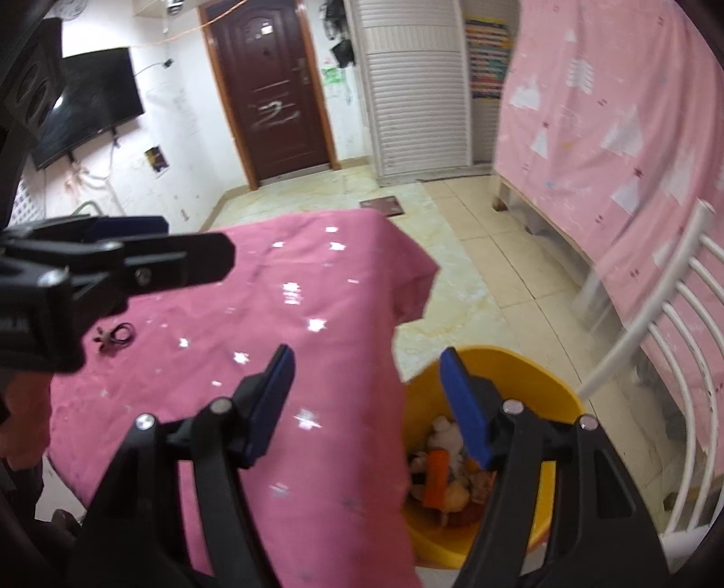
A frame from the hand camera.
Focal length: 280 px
From the camera's viewpoint, is the yellow bin seen at (529, 371) closer in than pixel (253, 61)? (yes/no)
Answer: Yes.
So which is further, pixel (283, 68) or pixel (256, 184)?
Answer: pixel (256, 184)
is pixel (381, 192) further away than 400 centimetres from cam
(yes/no)
Answer: No.
Please tell me the depth of pixel (364, 175) as seen from the camera. [centimeters] Number only.
Answer: 223
Estimate the camera's range to pixel (240, 63). [centimeters] Number only.
Answer: 164
